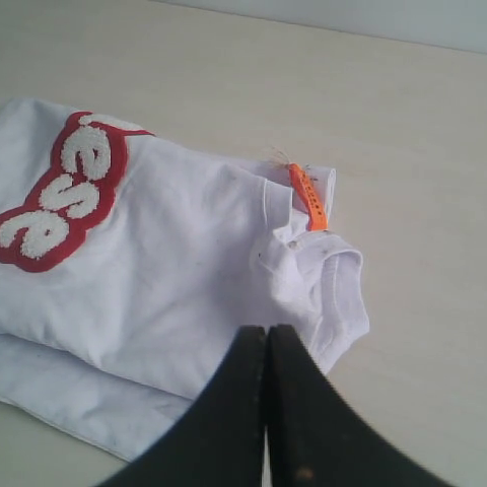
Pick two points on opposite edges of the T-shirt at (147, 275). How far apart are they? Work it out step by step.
Physical span ≈ 20.1 cm
Opposite edges: (105, 450), (179, 145)
Apparent span = √((179 − 105)² + (450 − 145)²) = 314 px
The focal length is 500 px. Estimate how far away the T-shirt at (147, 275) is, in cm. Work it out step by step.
Distance from the camera = focal length × physical span / apparent span = 500 × 20.1 / 314 = 32.0 cm
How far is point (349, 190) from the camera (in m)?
0.397
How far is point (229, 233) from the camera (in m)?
0.329
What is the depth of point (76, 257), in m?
0.329
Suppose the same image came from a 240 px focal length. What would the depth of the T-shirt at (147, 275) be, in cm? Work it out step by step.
Distance from the camera = focal length × physical span / apparent span = 240 × 20.1 / 314 = 15.4 cm
